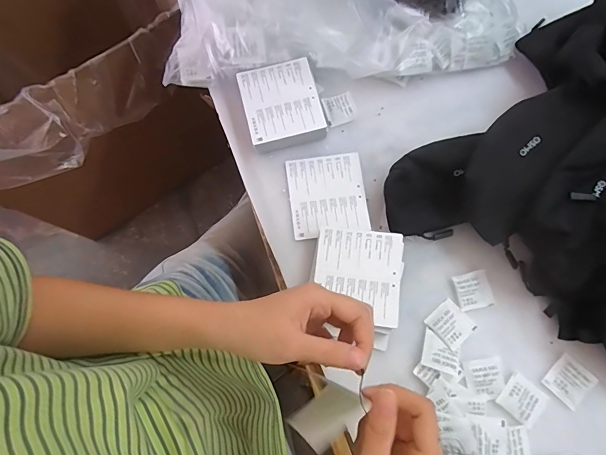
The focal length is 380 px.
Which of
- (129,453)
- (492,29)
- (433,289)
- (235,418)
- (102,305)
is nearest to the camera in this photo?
(129,453)

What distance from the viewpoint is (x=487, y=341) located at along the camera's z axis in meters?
0.406

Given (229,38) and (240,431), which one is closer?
(240,431)

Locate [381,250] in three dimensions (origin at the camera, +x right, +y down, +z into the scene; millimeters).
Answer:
(85, 25, 412)

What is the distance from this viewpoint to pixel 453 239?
435mm

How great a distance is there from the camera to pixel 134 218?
124.8 centimetres

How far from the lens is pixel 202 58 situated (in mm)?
473

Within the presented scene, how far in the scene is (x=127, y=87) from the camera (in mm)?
784

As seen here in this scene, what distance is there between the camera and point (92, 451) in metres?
0.234

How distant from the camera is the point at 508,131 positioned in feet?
1.337

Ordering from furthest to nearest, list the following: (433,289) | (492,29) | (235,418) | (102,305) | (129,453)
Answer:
(492,29), (433,289), (235,418), (102,305), (129,453)

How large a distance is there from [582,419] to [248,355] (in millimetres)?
354

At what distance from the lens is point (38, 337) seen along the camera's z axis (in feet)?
1.016

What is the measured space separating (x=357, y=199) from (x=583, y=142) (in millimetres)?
233

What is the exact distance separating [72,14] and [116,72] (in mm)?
552

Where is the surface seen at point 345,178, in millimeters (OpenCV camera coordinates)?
(51, -60, 462)

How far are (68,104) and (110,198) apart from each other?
1.235 feet

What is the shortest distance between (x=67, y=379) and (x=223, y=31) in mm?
389

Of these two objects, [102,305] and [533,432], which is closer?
[102,305]

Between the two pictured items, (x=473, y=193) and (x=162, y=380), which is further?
(x=473, y=193)

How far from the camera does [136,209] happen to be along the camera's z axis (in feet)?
3.902

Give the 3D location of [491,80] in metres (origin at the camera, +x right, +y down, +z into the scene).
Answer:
(0.243, -0.190, 0.489)

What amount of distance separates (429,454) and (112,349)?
262mm
